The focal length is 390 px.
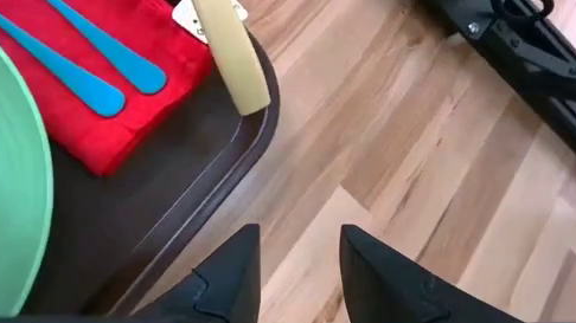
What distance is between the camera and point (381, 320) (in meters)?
0.081

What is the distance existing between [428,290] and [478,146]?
13.12 inches

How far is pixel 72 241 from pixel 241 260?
190 millimetres

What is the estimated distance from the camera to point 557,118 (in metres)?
0.391

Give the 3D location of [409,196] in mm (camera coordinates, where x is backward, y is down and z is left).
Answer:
(-324, 30, -101)

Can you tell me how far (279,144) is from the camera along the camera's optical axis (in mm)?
292

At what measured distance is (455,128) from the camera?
14.07 inches

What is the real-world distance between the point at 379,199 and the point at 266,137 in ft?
0.366

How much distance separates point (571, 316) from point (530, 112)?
0.648 ft

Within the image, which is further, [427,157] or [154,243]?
[427,157]

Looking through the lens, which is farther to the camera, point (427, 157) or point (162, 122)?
point (427, 157)

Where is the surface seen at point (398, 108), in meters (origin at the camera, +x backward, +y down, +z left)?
(-0.340, -0.046, -0.096)

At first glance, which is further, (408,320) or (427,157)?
(427,157)

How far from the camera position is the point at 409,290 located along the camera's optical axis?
70 millimetres

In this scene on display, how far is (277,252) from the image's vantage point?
274mm

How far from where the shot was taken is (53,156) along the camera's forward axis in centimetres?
22.9

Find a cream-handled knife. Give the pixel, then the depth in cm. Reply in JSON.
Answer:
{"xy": [225, 33], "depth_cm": 17.1}

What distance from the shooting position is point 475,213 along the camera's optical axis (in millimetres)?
345
